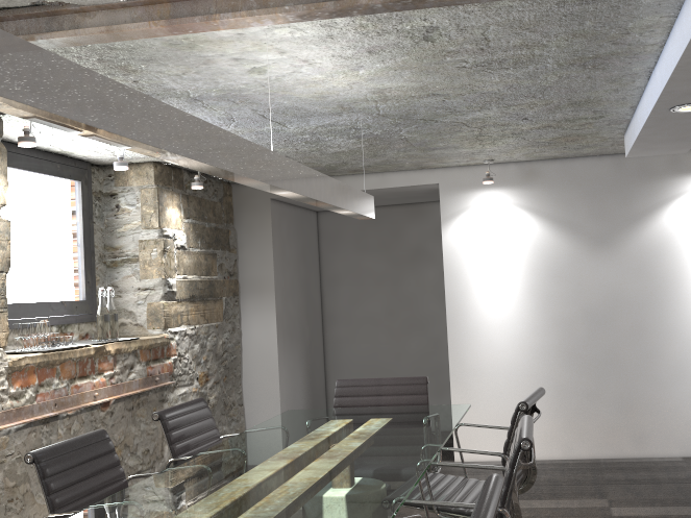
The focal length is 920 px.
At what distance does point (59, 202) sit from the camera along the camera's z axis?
5.40 metres

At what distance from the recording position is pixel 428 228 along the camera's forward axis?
26.7 feet

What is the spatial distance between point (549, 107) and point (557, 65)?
36.8 inches

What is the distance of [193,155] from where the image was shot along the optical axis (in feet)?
7.58

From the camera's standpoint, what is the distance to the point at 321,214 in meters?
8.37

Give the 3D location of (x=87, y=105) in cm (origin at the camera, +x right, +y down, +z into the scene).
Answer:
(-50, -29, 181)

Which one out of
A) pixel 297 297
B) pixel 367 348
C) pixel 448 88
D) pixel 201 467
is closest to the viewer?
pixel 201 467

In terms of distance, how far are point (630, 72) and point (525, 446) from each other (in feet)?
6.47

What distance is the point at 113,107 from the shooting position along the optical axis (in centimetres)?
191

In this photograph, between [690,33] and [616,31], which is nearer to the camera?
[690,33]

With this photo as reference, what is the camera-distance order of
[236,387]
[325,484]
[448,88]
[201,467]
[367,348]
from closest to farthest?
[325,484] < [201,467] < [448,88] < [236,387] < [367,348]

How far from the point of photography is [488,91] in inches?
163

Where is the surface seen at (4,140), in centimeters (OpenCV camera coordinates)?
(-175, -61, 485)

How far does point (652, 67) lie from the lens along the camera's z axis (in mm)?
3812

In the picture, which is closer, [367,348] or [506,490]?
[506,490]

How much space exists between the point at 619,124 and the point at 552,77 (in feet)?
4.81

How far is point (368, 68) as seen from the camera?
3621 mm

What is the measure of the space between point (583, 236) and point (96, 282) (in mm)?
3319

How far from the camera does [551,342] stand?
655 cm

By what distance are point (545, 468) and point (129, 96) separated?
496 cm

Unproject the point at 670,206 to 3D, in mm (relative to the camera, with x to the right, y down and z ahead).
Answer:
(2287, -366, 6382)

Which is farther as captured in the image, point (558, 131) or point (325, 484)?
point (558, 131)

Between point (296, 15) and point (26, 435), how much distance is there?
100.0 inches
